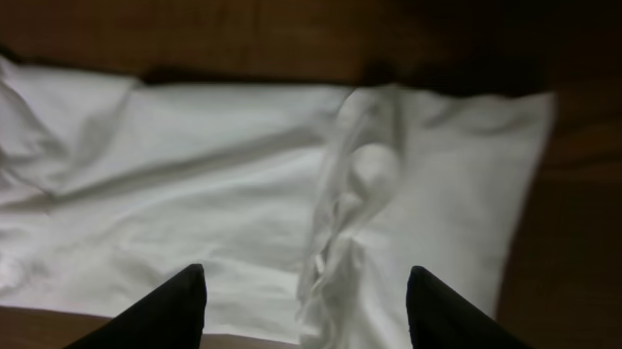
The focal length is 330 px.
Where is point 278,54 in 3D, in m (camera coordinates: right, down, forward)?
(-0.020, -0.074, 0.202)

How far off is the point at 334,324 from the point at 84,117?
0.232m

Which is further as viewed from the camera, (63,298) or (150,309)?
(63,298)

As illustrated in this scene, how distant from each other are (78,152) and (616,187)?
350 mm

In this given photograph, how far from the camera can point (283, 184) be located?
22.2 cm

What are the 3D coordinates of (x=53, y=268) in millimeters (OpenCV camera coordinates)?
(-217, 79, 272)

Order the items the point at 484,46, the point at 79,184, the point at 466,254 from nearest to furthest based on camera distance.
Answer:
the point at 484,46 → the point at 466,254 → the point at 79,184

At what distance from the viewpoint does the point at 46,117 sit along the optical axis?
23.7cm

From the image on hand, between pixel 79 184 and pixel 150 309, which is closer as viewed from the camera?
pixel 150 309

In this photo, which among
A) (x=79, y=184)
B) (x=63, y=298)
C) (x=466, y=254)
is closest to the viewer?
(x=466, y=254)

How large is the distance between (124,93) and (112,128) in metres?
0.026

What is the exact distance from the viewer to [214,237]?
9.41 inches

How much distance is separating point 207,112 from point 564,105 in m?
0.215

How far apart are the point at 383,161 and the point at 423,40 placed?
0.240 ft

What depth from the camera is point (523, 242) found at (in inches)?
8.25

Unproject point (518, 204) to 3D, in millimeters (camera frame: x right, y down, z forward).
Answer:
(128, 19, 203)

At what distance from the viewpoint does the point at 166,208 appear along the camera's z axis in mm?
236

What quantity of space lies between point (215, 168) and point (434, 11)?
0.166m

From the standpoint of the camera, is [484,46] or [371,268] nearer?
[484,46]

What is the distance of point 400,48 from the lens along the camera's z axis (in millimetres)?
191

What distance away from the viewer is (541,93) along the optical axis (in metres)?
0.186

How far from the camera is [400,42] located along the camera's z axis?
0.190 metres

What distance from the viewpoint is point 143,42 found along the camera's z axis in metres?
0.212
